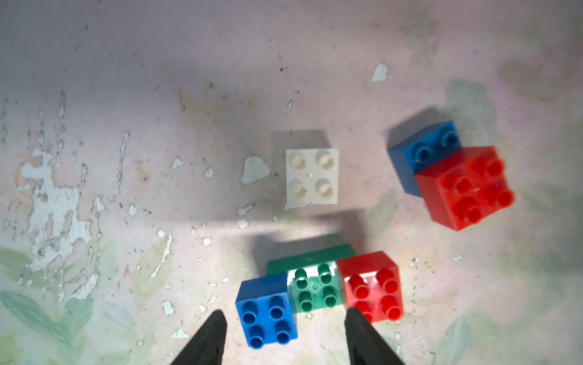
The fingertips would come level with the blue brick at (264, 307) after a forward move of 1.8 centimetres.
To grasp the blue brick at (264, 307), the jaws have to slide left.
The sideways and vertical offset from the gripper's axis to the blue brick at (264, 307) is 1.2 centimetres to the left and 2.1 centimetres down.
